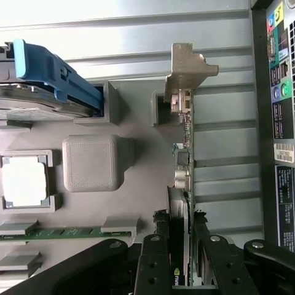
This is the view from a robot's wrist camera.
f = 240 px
camera range to the gpu at (183,163) (metres): 0.150
depth order point (158,115) vs point (41,214) - farther: point (41,214)
measured depth of point (232,34) (metres): 0.255
sensor-to-point (265,228) distance (metres): 0.246
